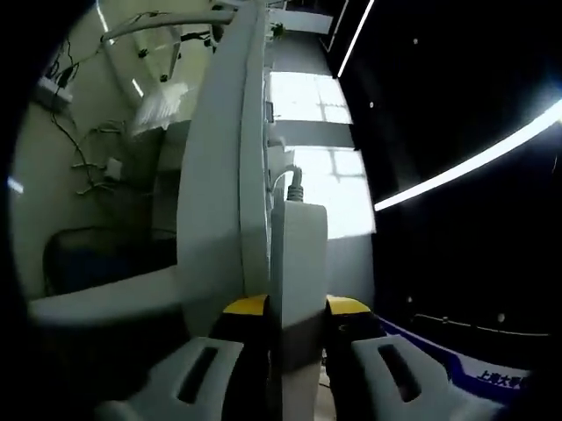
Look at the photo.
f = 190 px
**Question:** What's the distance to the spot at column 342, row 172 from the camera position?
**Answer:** Approximately 121.1 inches.

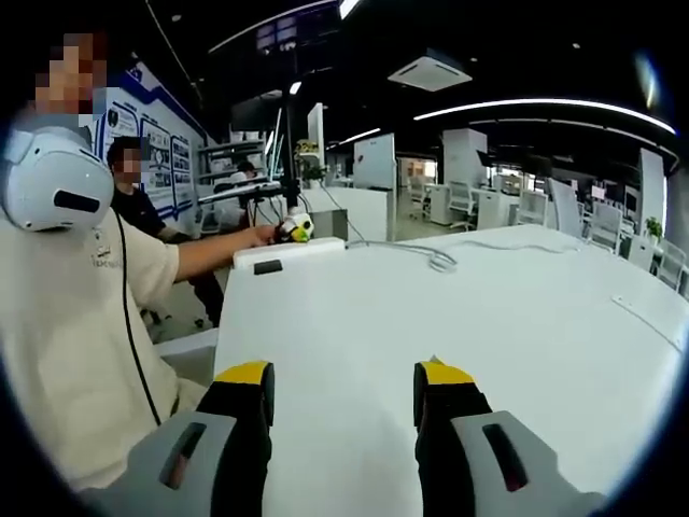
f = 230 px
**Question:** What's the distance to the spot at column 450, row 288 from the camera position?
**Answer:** Approximately 11.6 inches.

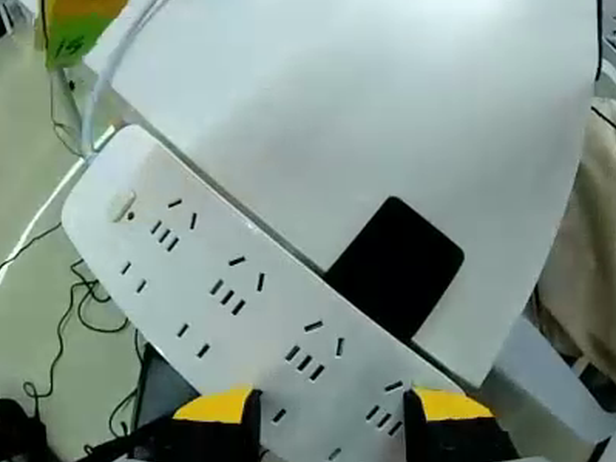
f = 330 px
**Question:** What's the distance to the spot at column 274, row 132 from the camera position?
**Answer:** Approximately 6.6 inches.

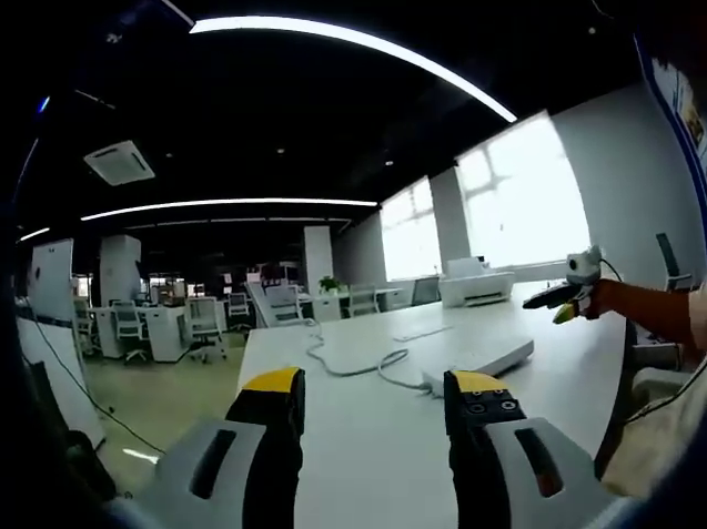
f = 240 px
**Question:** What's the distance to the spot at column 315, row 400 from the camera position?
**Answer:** Approximately 13.0 inches.

